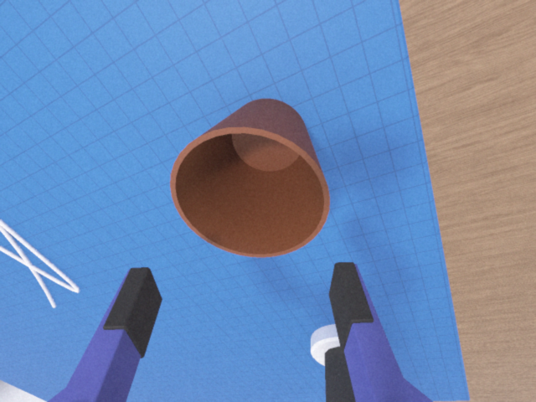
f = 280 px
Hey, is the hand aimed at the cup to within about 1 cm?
No.

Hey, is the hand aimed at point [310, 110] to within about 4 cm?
No.

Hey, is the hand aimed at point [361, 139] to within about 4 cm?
No.

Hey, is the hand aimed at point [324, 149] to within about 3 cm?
No.

